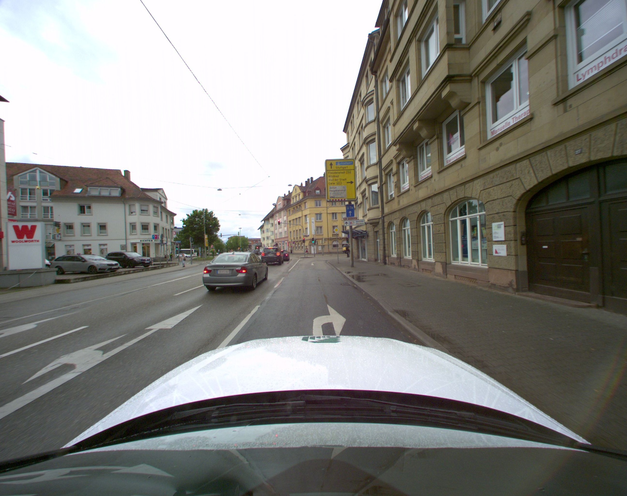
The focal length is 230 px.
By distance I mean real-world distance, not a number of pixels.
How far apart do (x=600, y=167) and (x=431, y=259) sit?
21.4 ft

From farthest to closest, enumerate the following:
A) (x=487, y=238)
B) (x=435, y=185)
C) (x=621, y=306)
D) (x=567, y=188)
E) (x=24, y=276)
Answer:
(x=24, y=276), (x=435, y=185), (x=487, y=238), (x=567, y=188), (x=621, y=306)

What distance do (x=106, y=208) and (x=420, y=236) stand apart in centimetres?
5033

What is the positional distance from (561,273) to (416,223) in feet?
21.8

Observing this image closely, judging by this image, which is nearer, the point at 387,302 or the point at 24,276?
the point at 387,302

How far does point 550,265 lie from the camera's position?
5.52m

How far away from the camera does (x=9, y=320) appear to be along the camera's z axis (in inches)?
230

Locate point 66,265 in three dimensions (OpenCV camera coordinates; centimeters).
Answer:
(-1884, 136, 1758)

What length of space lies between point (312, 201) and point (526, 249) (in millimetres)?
52763

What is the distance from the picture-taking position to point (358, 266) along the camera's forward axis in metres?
17.2

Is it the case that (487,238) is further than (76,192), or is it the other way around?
(76,192)

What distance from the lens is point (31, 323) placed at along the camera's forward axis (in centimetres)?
534

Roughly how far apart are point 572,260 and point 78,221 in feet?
185

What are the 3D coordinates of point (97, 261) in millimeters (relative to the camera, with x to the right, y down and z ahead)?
(-16735, 1141, 17826)

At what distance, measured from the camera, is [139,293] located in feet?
28.9

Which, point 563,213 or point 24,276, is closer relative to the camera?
point 563,213

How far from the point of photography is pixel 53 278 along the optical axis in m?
13.7

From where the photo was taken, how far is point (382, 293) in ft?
24.3

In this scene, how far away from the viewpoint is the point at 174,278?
46.3ft

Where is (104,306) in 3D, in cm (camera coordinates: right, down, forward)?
(-625, 172, 688)

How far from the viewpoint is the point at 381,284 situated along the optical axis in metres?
9.29

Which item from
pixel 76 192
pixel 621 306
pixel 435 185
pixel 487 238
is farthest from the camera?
pixel 76 192

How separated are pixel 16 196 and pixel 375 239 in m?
35.0
